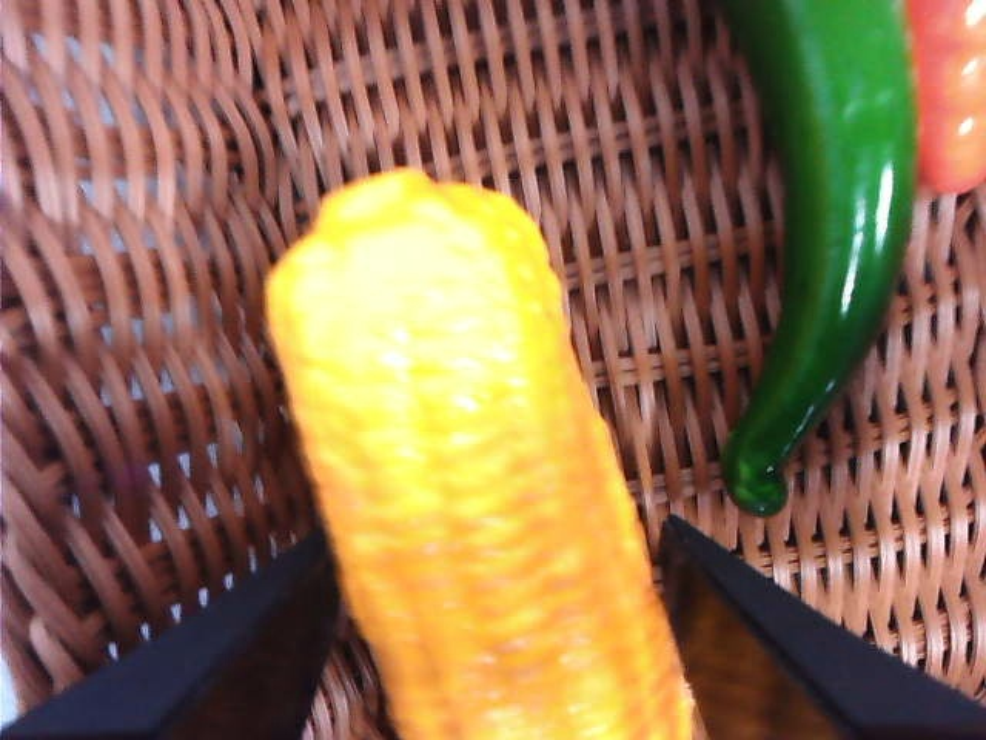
Question: A box must be placed so both the corn and the green chili pepper at (x=826, y=247) are to its left in the image. Which one should it sit just beside, the corn or the green chili pepper at (x=826, y=247)?
Answer: the green chili pepper

Question: Scanning the photo from the right edge inward, does the green chili pepper at (x=826, y=247) show up later than the corn?
Answer: no

Question: Starting a slow upward pan at the bottom of the picture, which would a viewer see before the other: the corn or the green chili pepper at (x=826, y=247)?
Answer: the corn

